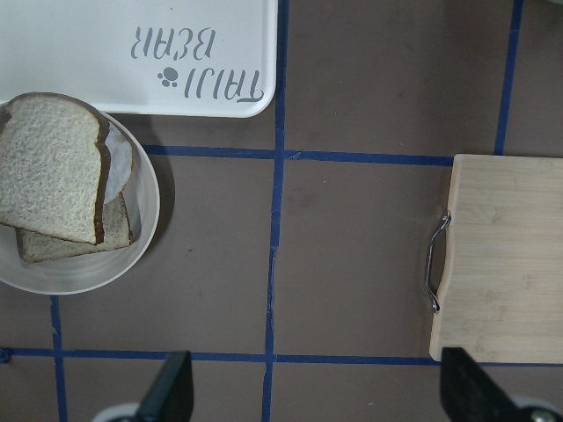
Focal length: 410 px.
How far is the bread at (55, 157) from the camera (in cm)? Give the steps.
Actual size ≈ 12.5 cm
Endpoints: (55, 94), (55, 236)
Size in pixels = 236 - 94 = 142 px
Distance = focal length * actual size / size in pixels = 410 * 12.5 / 142 = 36.1 cm
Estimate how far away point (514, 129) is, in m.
0.439
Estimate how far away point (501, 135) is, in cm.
43.9
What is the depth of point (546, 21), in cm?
41.8
